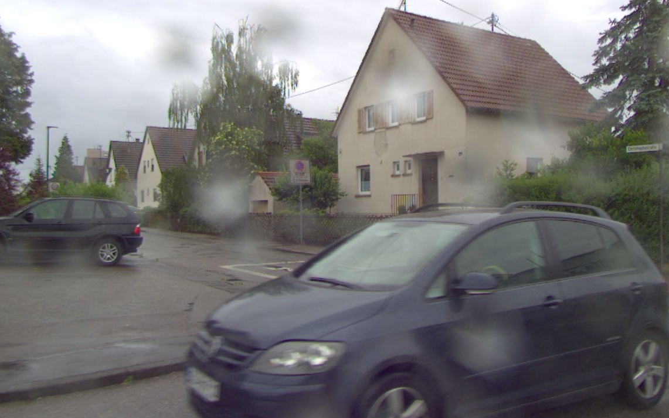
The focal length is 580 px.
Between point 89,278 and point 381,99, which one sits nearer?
point 89,278

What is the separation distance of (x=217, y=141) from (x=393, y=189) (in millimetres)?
11228

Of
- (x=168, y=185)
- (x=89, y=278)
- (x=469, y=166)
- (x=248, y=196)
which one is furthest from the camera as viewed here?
(x=168, y=185)

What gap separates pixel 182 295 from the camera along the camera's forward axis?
9.27 m

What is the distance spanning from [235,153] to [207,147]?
620cm

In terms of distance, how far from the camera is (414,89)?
2435cm

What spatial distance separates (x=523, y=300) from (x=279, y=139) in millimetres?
32781

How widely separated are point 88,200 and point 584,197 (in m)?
13.2

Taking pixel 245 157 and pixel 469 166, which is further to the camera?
pixel 245 157

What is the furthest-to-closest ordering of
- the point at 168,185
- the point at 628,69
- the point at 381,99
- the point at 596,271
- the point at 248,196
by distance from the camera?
the point at 168,185, the point at 248,196, the point at 381,99, the point at 628,69, the point at 596,271

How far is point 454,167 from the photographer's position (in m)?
22.5

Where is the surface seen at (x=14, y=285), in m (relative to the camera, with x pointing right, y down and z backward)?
(-5.48, 1.25, -9.61)

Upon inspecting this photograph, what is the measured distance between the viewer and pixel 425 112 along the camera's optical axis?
2374cm

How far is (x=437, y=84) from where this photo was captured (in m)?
23.2

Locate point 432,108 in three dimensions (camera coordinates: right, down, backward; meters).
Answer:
(3.90, -3.87, -23.40)

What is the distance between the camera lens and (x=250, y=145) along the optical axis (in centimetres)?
3452

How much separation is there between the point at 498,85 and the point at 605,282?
21.0 meters

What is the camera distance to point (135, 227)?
50.4 feet

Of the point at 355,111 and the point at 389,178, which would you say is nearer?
the point at 389,178

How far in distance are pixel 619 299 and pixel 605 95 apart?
13953 mm

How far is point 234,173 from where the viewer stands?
104 ft

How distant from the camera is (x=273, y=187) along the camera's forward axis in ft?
90.1

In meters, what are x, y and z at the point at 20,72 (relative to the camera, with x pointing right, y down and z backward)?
(-16.52, -6.87, -29.43)
